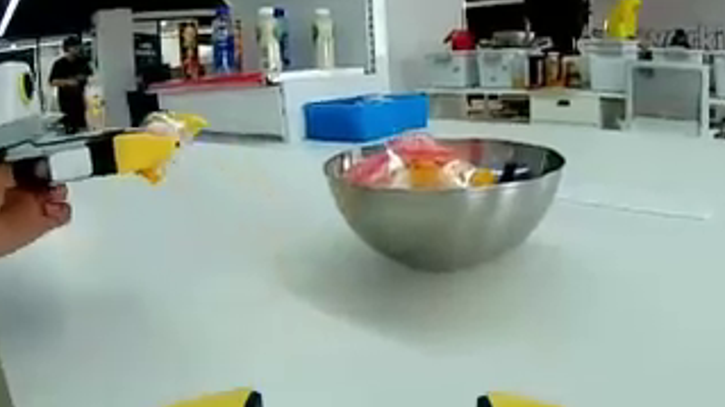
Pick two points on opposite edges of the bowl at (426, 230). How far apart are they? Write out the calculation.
Physical span ≈ 15.6 cm
Edges: (337, 204), (548, 204)
Span in the image = 548 - 337 = 211 px
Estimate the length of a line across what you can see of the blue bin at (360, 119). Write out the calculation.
Physical span ≈ 30.2 cm
Edges: (305, 122), (425, 116)
Span in the image = √((425 - 305)² + (122 - 116)²) = 120 px
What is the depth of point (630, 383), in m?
0.218
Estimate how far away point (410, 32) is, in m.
3.271
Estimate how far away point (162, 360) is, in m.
0.267
